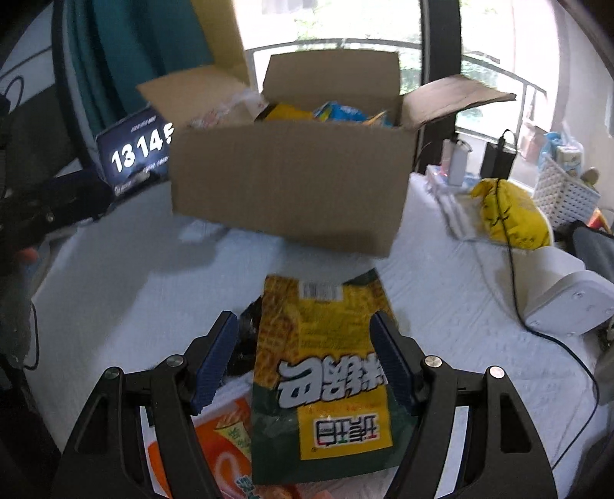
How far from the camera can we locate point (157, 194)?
381 millimetres

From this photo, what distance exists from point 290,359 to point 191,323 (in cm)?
11.2

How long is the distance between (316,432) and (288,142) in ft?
0.721

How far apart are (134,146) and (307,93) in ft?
1.201

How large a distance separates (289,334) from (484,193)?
0.247 metres

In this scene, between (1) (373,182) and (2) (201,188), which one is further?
(2) (201,188)

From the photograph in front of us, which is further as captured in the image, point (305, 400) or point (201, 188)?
point (201, 188)

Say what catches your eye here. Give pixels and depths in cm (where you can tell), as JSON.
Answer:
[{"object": "white basket", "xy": [563, 192]}, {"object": "white tabletop", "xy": [441, 307], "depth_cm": 18.5}, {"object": "yellow-and-green snack bag", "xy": [322, 368], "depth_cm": 14.2}, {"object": "yellow bag", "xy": [506, 215]}, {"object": "orange snack packet", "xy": [218, 441], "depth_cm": 10.6}]

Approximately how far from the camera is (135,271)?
0.249m

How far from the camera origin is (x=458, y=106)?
14.5 cm

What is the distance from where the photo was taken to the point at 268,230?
0.237 metres

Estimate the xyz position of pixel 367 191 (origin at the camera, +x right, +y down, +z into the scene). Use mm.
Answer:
(54, -50, 189)

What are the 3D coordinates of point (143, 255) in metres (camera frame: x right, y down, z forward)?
(-0.217, 0.006, 0.268)

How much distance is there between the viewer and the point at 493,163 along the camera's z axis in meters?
0.245

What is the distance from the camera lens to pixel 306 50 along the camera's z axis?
1.132ft

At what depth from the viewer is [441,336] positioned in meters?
0.166

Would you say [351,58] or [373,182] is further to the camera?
[351,58]

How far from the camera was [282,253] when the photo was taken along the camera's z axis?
254 mm
